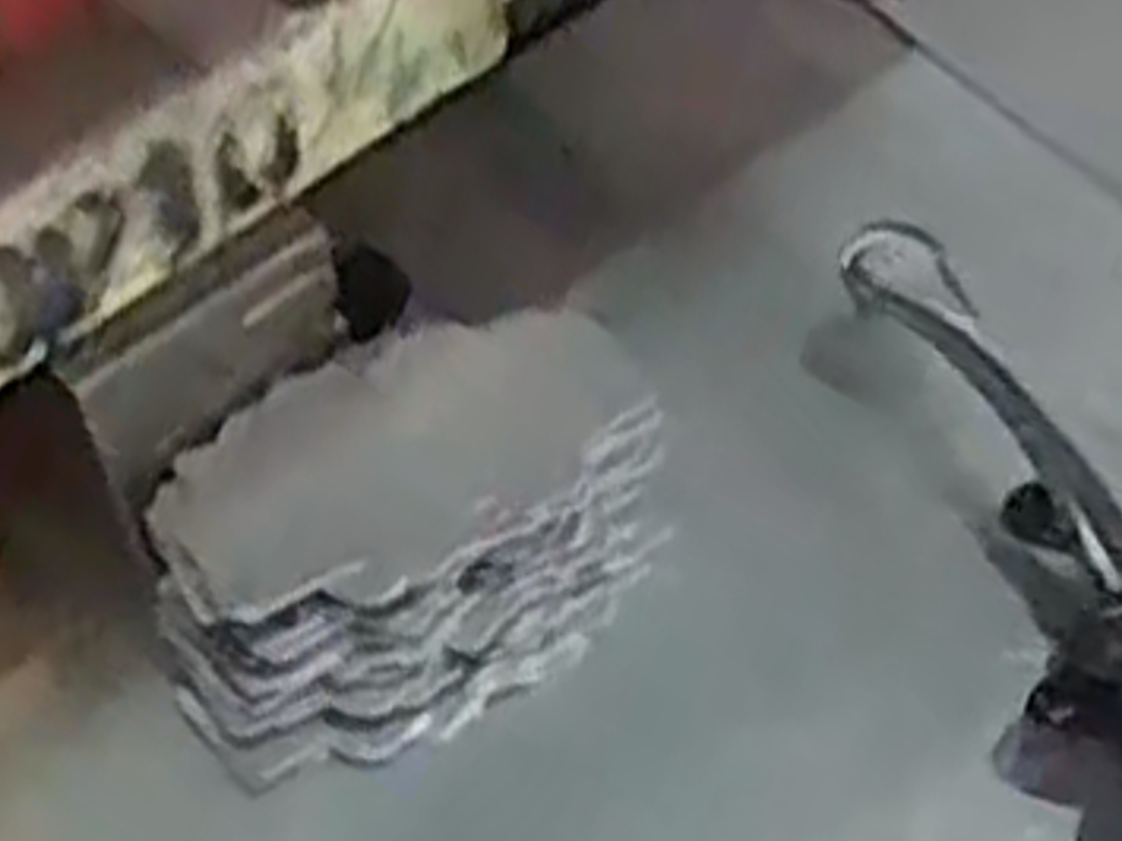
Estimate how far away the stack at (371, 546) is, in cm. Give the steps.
Opposite edges: (167, 672), (654, 395)
Real size ~ 14.5 cm
Size in the image = sqrt((654 - 167)**2 + (672 - 395)**2) = 560 px
Focal length ~ 2190 px
Distance from the camera = focal length * real size / size in the image = 2190 * 14.5 / 560 = 56.7 cm
